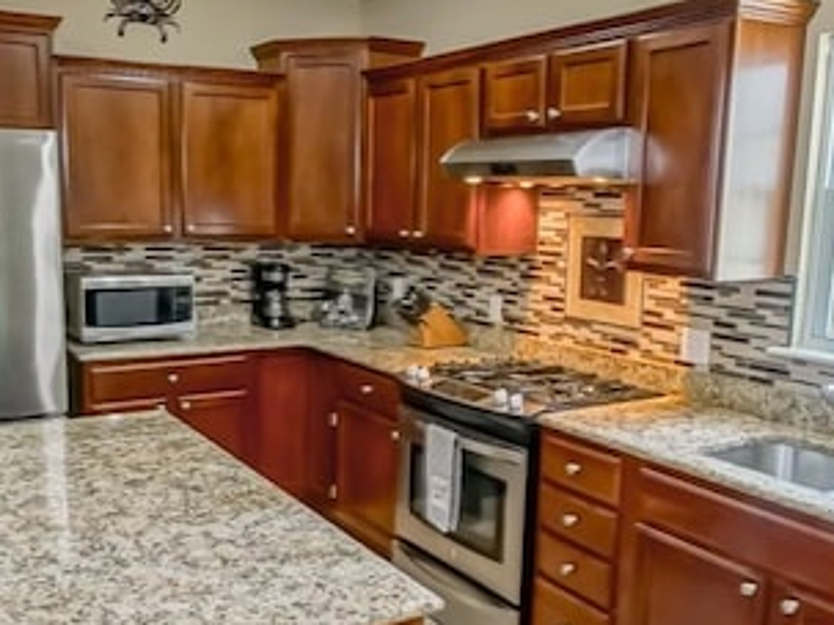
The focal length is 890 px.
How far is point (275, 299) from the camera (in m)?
4.648
